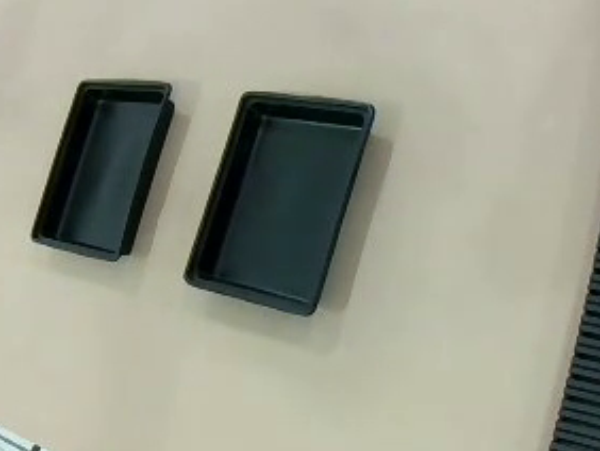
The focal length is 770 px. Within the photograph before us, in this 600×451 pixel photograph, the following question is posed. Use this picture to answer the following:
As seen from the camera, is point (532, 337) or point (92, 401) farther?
point (92, 401)

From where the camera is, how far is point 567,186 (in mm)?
582

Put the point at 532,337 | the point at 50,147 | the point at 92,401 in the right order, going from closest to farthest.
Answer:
the point at 532,337
the point at 92,401
the point at 50,147

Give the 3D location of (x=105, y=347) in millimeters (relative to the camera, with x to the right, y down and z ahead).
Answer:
(-198, 122, 748)

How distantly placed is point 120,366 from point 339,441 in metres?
0.25

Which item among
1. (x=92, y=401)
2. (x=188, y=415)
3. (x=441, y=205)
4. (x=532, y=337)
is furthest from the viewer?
(x=92, y=401)

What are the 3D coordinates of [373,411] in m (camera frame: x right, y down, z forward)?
(0.060, 0.151, 0.603)

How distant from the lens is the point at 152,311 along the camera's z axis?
0.73m

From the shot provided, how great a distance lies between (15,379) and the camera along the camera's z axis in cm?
79.6

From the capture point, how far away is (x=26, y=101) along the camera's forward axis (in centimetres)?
91.2

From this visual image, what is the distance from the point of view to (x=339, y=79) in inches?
27.83

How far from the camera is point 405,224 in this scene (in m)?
0.64

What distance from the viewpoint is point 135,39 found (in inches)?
33.41

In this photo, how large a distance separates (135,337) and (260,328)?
0.14 meters

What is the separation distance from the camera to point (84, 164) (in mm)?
830

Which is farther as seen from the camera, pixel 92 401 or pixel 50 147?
pixel 50 147

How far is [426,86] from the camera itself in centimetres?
66.3

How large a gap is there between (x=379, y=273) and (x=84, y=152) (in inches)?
15.34

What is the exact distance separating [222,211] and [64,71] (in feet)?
1.10

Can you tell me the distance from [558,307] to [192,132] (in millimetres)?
405

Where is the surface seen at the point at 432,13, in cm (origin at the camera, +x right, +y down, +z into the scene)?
(12.2, -19.7, 68.0)

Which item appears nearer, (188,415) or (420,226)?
(420,226)

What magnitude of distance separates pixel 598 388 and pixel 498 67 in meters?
0.29
